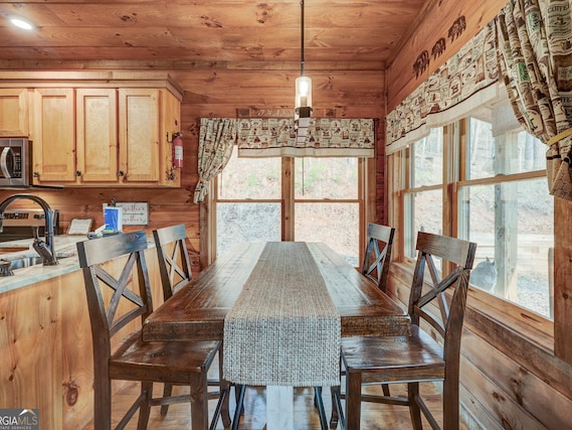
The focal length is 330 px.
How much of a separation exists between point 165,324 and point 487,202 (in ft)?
5.50

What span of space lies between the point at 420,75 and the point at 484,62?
930mm

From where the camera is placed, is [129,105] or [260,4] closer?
[260,4]

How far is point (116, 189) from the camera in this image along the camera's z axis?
3.23m

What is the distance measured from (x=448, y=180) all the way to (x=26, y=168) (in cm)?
333

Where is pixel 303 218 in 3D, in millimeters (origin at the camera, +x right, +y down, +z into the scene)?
(175, 30, 3299)

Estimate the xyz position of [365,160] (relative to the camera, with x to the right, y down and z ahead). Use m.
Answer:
(0.80, -0.55, 3.25)

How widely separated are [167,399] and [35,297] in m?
0.75

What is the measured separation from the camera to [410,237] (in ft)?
9.30

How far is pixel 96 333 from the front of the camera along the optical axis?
49.9 inches

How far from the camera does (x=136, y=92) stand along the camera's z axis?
2.86 metres

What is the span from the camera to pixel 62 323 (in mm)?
1660

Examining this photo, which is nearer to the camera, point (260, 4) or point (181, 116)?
point (260, 4)

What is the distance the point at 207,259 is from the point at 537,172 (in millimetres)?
2697

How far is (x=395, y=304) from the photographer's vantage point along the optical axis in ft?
3.69

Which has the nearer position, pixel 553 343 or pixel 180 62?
pixel 553 343

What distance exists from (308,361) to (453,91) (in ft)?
5.26

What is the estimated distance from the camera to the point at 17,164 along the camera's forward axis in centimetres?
280

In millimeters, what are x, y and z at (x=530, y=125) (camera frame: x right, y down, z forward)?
(890, -326, 1163)

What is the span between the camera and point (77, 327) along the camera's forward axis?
1.76 m

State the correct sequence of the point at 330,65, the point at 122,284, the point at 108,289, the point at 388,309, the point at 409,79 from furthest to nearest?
the point at 330,65 → the point at 409,79 → the point at 108,289 → the point at 122,284 → the point at 388,309

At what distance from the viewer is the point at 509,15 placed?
4.24 feet

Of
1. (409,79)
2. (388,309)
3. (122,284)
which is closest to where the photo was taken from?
(388,309)
